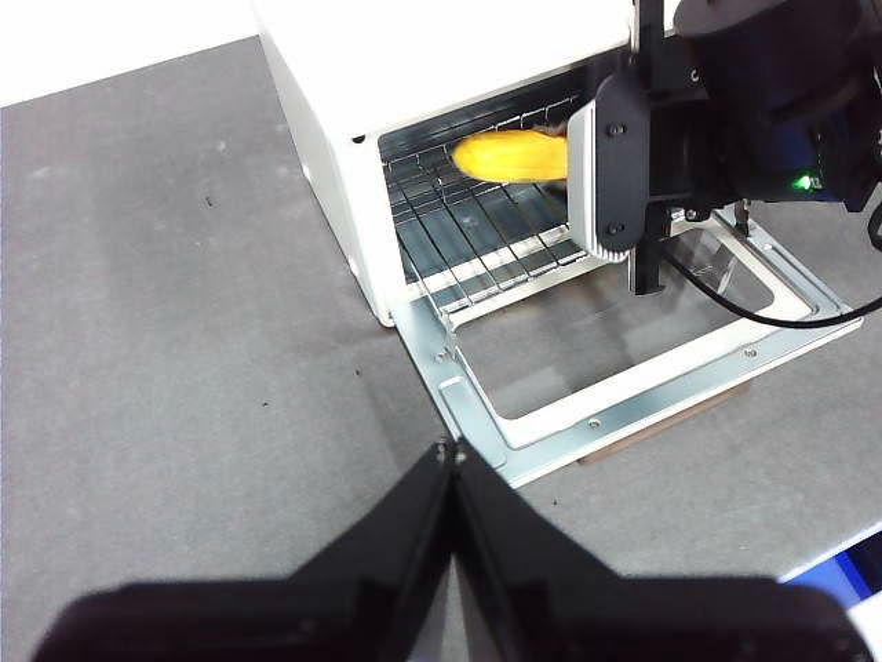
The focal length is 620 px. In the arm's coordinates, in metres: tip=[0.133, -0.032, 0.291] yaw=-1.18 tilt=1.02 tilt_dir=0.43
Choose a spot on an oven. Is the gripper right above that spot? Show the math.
Oven: pixel (412, 57)
Going straight down, the gripper lands: below the picture
Gap right in the picture ≈ -0.027 m
Gap up in the picture ≈ 0.294 m
Picture right, in the arm's axes = (cos(yaw), sin(yaw)) = (cos(-1.18), sin(-1.18)) = (0.381, -0.925)
Picture up, in the arm's axes = (-sin(yaw), cos(yaw)) = (0.925, 0.381)
Move = gap right × picture right + gap up × picture up = -0.027 × (0.381, -0.925) + 0.294 × (0.925, 0.381) = (0.262, 0.137) m
Target = tip + move = (0.133, -0.032) + (0.262, 0.137) = (0.395, 0.105) m
Distance to move = √(0.262² + 0.137²) = 0.296 m
Lined up (within 0.02 m)? 0.296 ≥ 0.02, so no
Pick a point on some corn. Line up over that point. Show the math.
Corn: pixel (510, 156)
Going straight down, the gripper lands: below the picture
Gap right in the picture ≈ 0.028 m
Gap up in the picture ≈ 0.288 m
Picture right, in the arm's axes = (cos(yaw), sin(yaw)) = (cos(-1.18), sin(-1.18)) = (0.381, -0.925)
Picture up, in the arm's axes = (-sin(yaw), cos(yaw)) = (0.925, 0.381)
Move = gap right × picture right + gap up × picture up = 0.028 × (0.381, -0.925) + 0.288 × (0.925, 0.381) = (0.277, 0.084) m
Target = tip + move = (0.133, -0.032) + (0.277, 0.084) = (0.410, 0.052) m
Distance to move = √(0.277² + 0.084²) = 0.289 m
Already lined up (within 0.02 m)? 0.289 ≥ 0.02, so no
